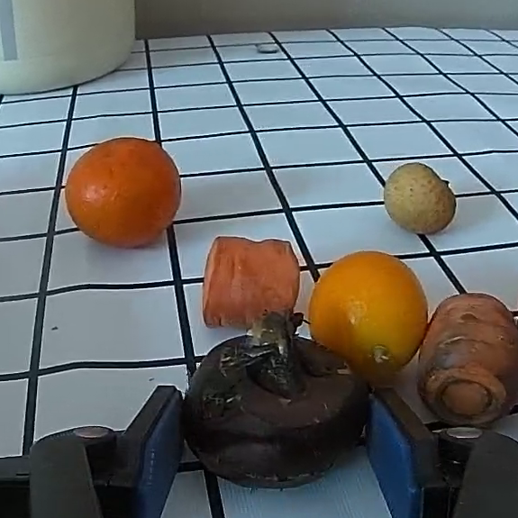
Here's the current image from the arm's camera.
How wide is the pale round fruit located at column 420, row 198, for grasping purposes? No need to be exact.
A grasp on the pale round fruit located at column 420, row 198 requires a jaw opening of about 3 cm.
For this image, determine the depth of the pale round fruit located at column 420, row 198. No need to be exact.
Seen from the camera, the pale round fruit located at column 420, row 198 lies at a depth of 25 cm.
